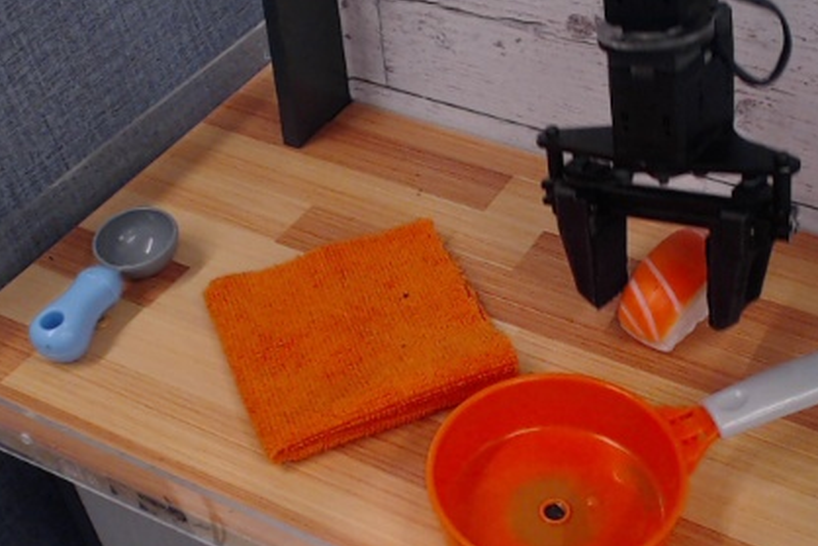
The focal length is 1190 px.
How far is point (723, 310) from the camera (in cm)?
43.7
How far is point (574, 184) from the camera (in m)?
0.45
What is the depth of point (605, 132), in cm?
44.7
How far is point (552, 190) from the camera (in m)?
0.46
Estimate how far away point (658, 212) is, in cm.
44.0
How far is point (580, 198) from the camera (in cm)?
44.4
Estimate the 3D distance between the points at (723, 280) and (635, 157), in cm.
5.5
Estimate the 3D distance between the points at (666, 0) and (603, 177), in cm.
8.4
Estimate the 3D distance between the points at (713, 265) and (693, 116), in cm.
5.3
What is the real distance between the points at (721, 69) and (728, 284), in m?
0.08
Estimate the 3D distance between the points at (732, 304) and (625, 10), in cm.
11.2
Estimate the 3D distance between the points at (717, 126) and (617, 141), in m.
0.04
